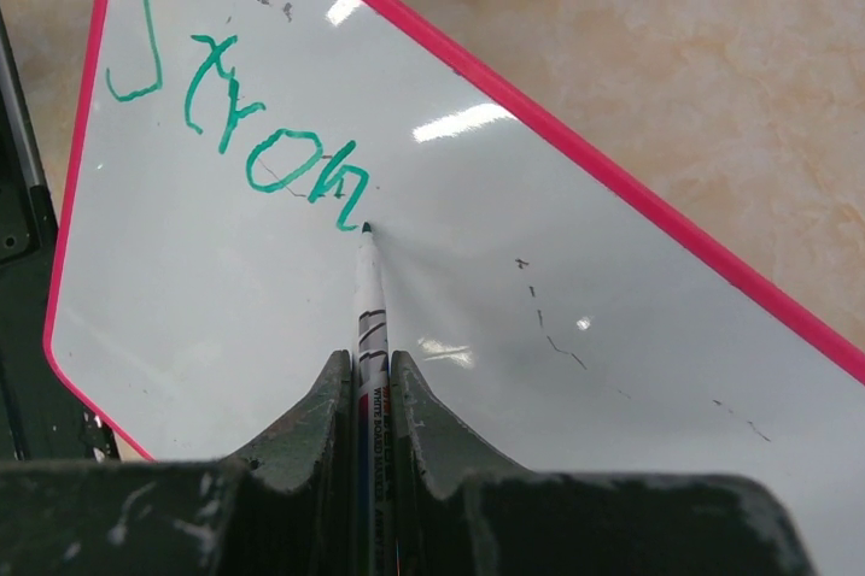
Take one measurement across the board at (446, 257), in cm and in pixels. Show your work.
Physical size ≈ 29.7 cm
Edge pixels: (66, 193), (818, 321)
Size in pixels = √((818 - 66)² + (321 - 193)²) = 763 px
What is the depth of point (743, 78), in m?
0.36
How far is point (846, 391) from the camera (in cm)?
14.3
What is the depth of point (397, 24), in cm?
15.2
